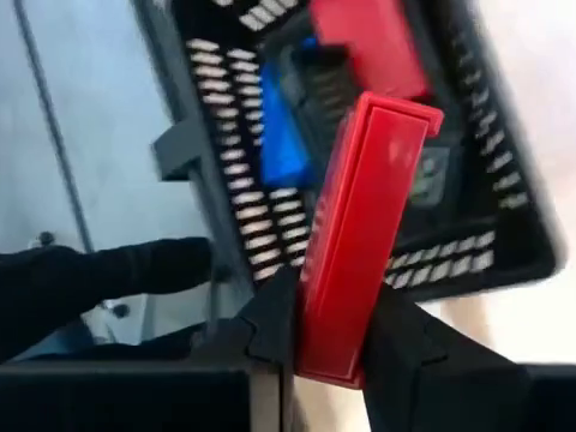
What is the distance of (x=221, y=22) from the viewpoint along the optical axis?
0.636ft

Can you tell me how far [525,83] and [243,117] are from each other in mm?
122

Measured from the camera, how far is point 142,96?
55.32 inches

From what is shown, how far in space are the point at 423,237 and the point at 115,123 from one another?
5.182 ft

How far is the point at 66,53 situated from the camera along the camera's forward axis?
1703 mm

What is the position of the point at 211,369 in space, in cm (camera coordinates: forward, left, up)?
(3.5, 0.7, -1.4)

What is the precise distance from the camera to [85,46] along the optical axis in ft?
5.28

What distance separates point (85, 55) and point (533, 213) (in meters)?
1.88

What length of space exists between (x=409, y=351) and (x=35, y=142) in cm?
227.6

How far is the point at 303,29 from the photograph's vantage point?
196 millimetres

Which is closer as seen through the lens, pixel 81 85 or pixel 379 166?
pixel 379 166

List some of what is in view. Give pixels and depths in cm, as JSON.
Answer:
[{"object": "blue block", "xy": [286, 132], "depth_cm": 17.8}, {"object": "flat red block", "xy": [365, 228], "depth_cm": 7.6}]

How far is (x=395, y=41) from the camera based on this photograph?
0.16 metres

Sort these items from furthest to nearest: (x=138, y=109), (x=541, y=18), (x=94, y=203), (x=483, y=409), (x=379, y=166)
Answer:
(x=94, y=203) → (x=138, y=109) → (x=541, y=18) → (x=379, y=166) → (x=483, y=409)

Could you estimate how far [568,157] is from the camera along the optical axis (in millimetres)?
147

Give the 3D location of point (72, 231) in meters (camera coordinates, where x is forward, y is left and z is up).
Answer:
(1.759, 0.979, -0.069)

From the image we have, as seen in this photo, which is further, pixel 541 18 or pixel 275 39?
pixel 275 39

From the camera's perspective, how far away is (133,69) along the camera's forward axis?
4.682ft
